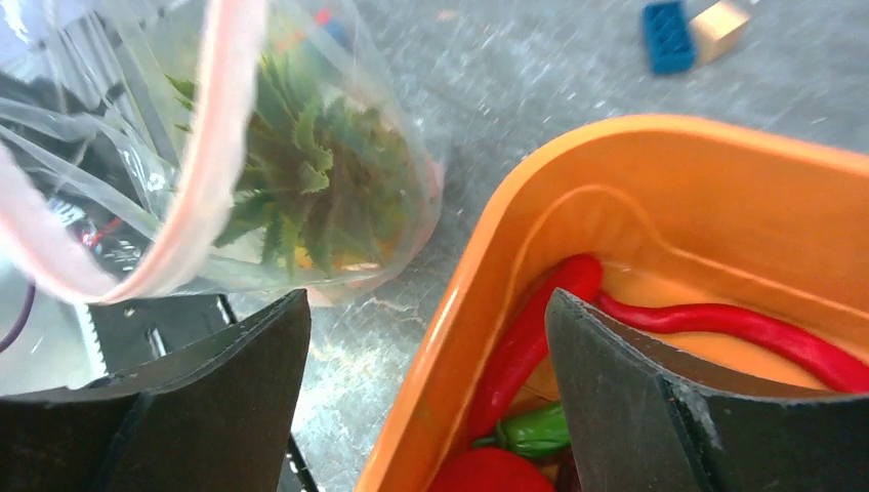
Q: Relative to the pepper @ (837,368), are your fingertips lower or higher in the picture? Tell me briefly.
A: In the picture, the fingertips appear higher than the pepper @ (837,368).
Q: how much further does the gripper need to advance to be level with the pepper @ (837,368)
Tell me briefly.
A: Still 2.5 centimetres.
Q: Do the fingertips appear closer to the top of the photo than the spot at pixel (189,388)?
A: Yes.
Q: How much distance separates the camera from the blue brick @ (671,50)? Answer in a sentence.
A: The camera is 37.3 centimetres from the blue brick @ (671,50).
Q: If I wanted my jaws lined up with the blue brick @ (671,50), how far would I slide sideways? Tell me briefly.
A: Estimate: 20.5 centimetres right.
